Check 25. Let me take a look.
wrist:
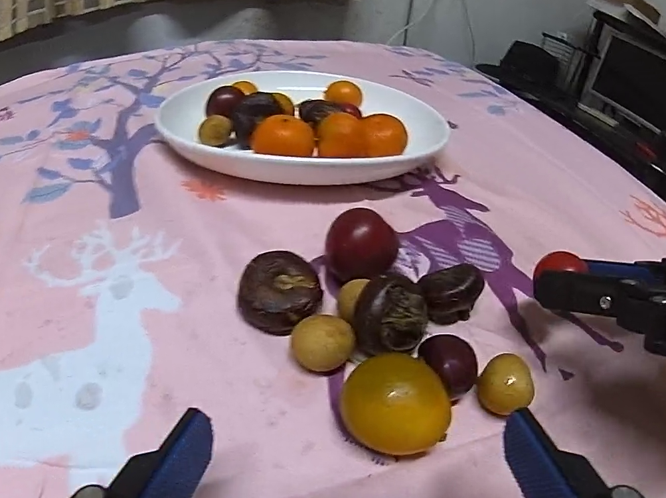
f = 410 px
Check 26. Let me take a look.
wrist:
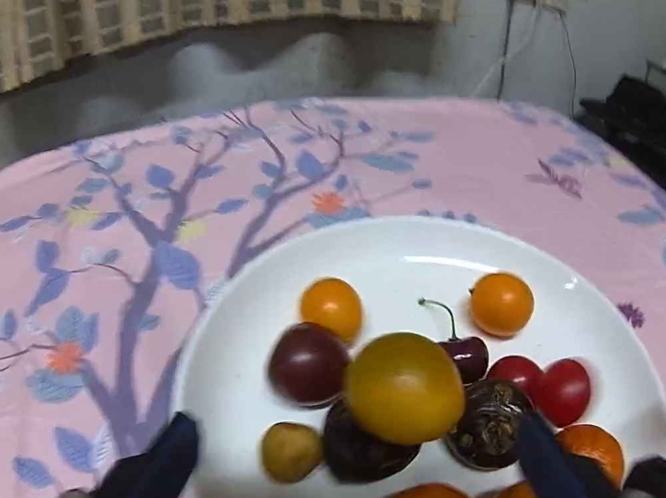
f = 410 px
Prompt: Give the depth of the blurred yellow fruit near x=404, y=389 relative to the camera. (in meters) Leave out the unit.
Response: 0.123

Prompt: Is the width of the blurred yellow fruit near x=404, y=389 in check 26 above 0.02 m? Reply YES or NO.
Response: YES

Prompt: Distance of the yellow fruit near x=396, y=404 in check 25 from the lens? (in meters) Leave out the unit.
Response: 0.138

